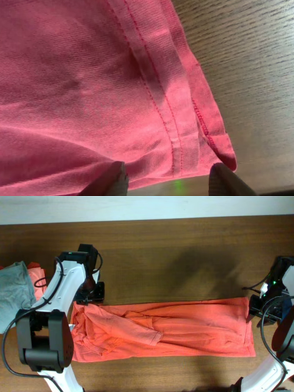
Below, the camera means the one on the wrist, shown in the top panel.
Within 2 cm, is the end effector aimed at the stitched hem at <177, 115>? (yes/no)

yes

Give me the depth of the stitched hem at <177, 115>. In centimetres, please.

Roughly 12.4 cm.

